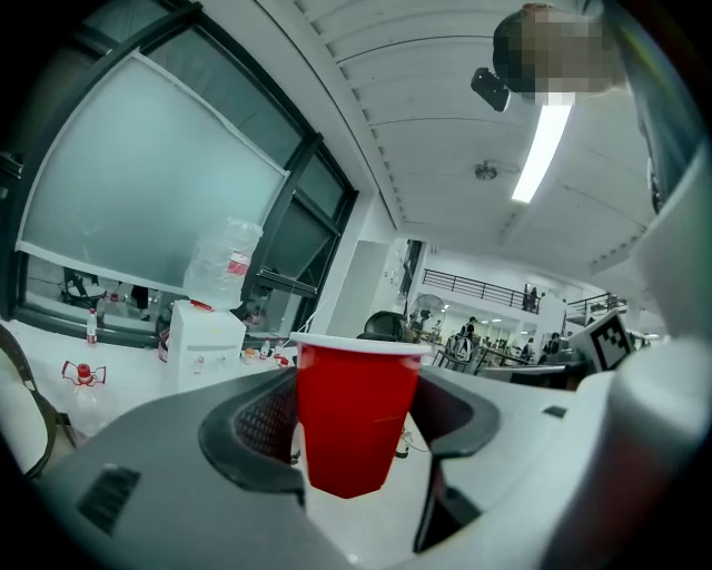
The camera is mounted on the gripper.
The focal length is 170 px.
Q1. Tell me which of the cup and the point at (383, 268) is more distant from the lens. If it isn't there, say none.
A1. the point at (383, 268)

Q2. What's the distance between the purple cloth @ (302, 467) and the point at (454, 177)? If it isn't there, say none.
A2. none

Q3. Range to the point at (416, 208)?
A3. ~2.62 meters

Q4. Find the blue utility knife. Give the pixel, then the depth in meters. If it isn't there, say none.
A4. none

